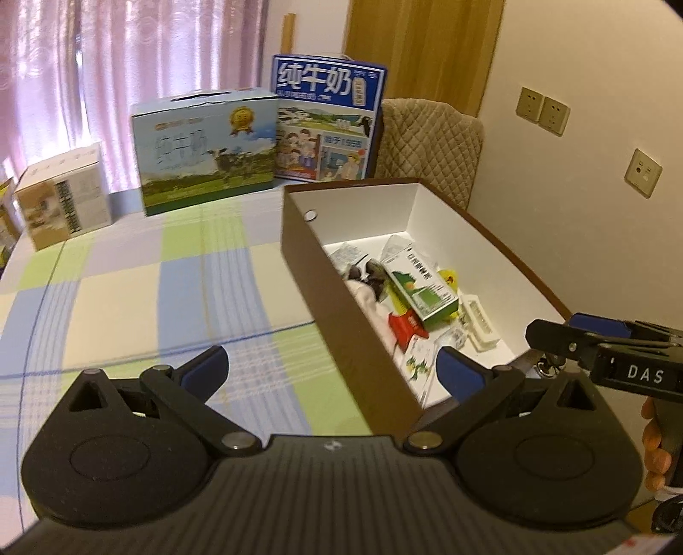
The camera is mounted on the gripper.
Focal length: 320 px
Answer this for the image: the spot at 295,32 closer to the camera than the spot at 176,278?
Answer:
Nope.
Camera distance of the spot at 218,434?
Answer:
6.0 cm from the camera.
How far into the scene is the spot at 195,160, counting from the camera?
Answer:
I'd estimate 51.4 cm.
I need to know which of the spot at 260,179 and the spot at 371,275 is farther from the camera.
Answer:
The spot at 260,179 is deeper.
